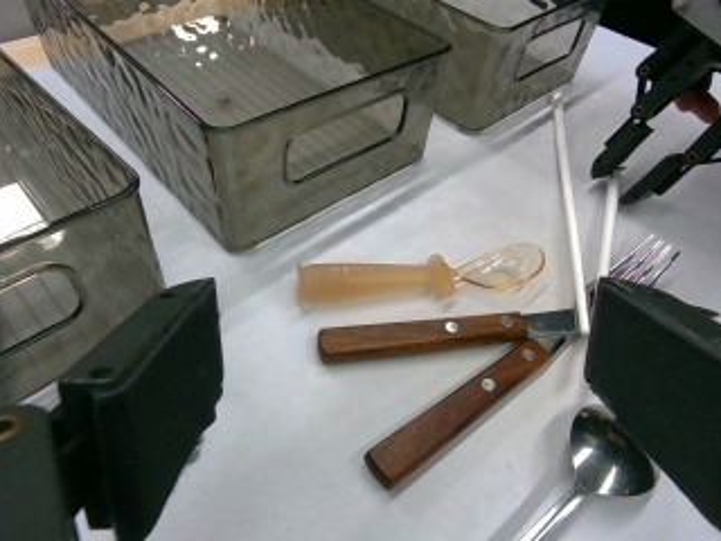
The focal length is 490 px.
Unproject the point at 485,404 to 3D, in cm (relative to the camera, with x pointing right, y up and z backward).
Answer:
(5.2, -5.6, -20.4)

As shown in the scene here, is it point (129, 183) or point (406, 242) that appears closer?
point (129, 183)

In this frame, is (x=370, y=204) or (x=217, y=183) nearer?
(x=217, y=183)

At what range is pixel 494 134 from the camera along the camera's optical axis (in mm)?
356

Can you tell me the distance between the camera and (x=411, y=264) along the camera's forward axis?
25.2cm

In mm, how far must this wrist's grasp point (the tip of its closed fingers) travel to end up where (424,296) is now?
139

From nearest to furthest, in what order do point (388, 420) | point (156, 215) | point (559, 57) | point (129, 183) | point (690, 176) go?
1. point (129, 183)
2. point (388, 420)
3. point (156, 215)
4. point (690, 176)
5. point (559, 57)

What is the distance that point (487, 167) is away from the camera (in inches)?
12.92

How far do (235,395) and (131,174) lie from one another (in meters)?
0.10

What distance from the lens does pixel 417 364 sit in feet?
0.73

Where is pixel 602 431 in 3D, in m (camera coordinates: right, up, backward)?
(0.100, -0.067, -0.200)

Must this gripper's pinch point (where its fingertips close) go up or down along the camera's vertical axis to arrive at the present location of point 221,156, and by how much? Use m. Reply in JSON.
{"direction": "up", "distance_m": 0.057}

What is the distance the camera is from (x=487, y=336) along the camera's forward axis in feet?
0.74

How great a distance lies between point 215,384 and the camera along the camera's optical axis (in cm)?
9.5

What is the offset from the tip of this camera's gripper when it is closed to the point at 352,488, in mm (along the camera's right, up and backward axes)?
(-14, -75, -73)

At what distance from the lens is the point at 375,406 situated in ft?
0.68

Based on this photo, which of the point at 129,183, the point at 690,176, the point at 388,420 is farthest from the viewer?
the point at 690,176

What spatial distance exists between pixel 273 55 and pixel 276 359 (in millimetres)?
284

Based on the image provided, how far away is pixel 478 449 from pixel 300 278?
0.11 m

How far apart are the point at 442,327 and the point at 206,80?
0.875 ft

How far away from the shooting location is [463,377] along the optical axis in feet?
0.73

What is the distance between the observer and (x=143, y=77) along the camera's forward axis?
229 mm

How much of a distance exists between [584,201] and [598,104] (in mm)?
134

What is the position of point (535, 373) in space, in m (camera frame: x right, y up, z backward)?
(0.081, -0.048, -0.226)

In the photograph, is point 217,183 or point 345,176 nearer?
point 217,183

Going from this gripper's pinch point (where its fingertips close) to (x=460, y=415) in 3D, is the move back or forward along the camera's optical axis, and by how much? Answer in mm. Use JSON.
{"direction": "forward", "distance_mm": 86}
